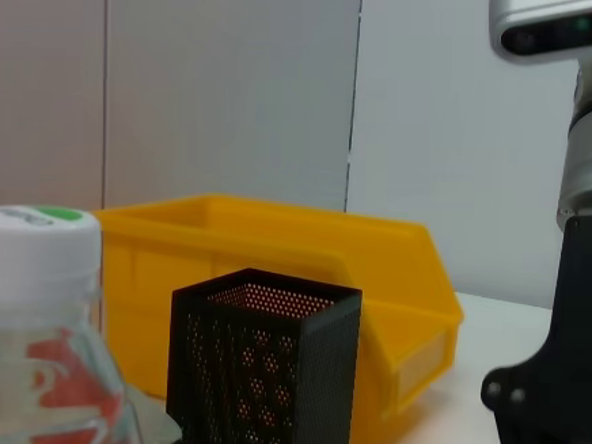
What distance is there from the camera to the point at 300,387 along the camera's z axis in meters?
0.375

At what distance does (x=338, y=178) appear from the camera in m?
0.939

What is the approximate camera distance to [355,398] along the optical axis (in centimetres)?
46.4

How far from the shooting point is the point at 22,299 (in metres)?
0.186

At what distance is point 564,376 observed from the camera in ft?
0.984

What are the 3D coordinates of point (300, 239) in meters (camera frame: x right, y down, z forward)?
(0.004, 0.013, 0.611)

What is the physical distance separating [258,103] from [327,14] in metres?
0.155

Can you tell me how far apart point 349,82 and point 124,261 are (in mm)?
466

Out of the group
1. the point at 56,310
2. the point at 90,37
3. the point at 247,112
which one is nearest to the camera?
the point at 56,310

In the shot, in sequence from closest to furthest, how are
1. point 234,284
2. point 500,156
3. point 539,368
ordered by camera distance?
1. point 539,368
2. point 234,284
3. point 500,156

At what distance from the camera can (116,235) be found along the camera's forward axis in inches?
21.02

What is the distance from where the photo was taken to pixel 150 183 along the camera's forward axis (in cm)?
65.5

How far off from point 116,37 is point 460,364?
1.187ft

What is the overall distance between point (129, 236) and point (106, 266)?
1.19 inches

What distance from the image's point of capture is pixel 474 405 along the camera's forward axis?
1.881 ft

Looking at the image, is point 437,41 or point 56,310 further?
point 437,41

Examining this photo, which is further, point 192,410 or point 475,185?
point 475,185

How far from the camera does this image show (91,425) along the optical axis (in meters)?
0.195

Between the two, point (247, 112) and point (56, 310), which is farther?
point (247, 112)

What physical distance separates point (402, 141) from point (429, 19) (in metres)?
0.135

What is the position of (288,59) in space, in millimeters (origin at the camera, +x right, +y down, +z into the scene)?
(-7, -159, 811)

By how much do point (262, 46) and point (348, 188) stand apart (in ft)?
0.802

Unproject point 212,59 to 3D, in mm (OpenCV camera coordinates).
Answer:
(-70, -137, 704)
